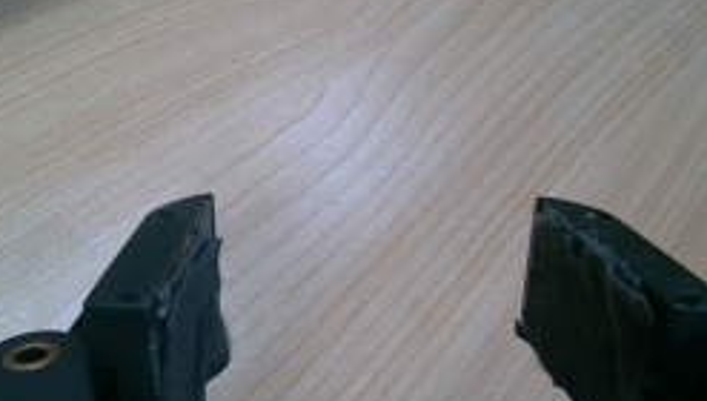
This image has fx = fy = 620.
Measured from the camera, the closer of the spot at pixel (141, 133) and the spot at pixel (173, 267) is the spot at pixel (173, 267).
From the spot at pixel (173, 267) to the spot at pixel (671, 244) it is 19.6 centimeters.
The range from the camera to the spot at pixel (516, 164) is 21.5 centimeters.
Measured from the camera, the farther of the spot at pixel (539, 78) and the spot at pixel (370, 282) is the spot at pixel (539, 78).
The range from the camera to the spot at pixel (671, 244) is 22.1 centimeters.
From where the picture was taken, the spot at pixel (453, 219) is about 19.5 centimeters away.
